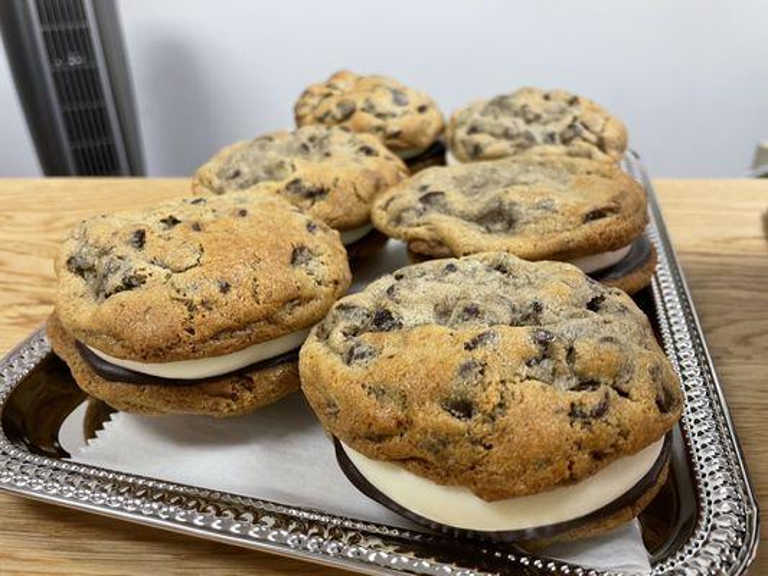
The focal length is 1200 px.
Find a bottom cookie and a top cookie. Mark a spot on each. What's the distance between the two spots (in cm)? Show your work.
Bottom cookie: pixel (516, 536), depth ~ 30.4 cm
Top cookie: pixel (490, 375), depth ~ 30.6 cm
Gap in the image plane ~ 4.1 cm
Depth gap = 30.6 - 30.4 = 0.2 cm
Straight-line distance = sqrt(gap in the image plane**2 + depth gap**2) = sqrt(4.1**2 + 0.2**2) = 4.1 cm
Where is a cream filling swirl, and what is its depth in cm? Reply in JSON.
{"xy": [506, 510], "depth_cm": 30.2}
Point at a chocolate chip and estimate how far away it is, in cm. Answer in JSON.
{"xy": [306, 190], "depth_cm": 43.6}
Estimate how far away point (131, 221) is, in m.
0.383
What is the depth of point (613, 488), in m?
0.308
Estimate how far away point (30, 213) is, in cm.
53.0
